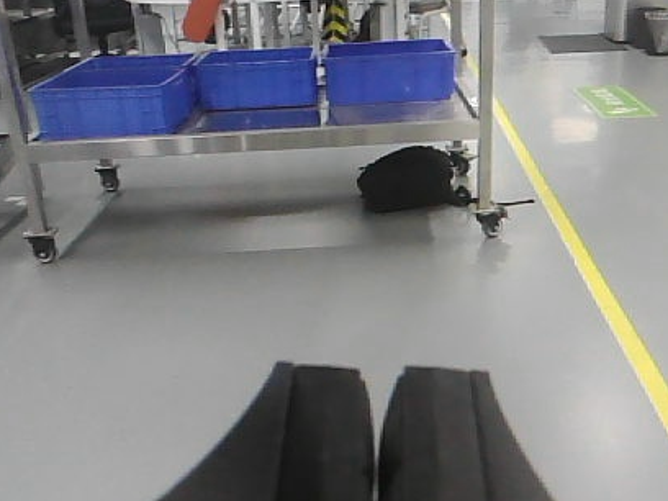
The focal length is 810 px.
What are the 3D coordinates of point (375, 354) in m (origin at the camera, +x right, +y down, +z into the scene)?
(0.103, 0.250, 1.936)

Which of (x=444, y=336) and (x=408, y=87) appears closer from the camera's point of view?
(x=444, y=336)

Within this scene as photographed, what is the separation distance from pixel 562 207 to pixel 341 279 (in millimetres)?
924

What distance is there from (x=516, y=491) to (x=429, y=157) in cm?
283.0

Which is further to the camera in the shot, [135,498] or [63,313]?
[63,313]

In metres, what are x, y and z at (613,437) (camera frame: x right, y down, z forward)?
(0.552, 0.370, 1.584)

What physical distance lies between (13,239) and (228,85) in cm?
89.8

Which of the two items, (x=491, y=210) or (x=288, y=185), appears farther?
(x=288, y=185)

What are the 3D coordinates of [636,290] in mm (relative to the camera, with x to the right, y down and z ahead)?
(827, 110, 2185)

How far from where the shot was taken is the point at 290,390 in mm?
105

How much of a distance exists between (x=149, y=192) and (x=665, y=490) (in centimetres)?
228.1

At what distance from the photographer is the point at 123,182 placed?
10.869ft

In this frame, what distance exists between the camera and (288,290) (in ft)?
7.567

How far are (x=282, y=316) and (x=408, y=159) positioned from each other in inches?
37.82

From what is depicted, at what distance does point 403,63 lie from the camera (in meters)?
2.772

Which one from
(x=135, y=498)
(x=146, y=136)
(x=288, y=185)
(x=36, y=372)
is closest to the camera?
(x=135, y=498)

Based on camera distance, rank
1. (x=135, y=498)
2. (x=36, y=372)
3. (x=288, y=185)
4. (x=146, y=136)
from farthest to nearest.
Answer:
(x=288, y=185)
(x=146, y=136)
(x=36, y=372)
(x=135, y=498)

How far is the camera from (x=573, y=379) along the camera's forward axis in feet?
5.880

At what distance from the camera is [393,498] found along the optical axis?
0.086 metres

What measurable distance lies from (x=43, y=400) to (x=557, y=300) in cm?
130.8

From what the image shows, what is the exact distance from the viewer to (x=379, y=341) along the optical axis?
199.5 cm

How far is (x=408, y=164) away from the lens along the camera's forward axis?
9.402 feet

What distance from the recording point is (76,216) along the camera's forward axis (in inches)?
116.35
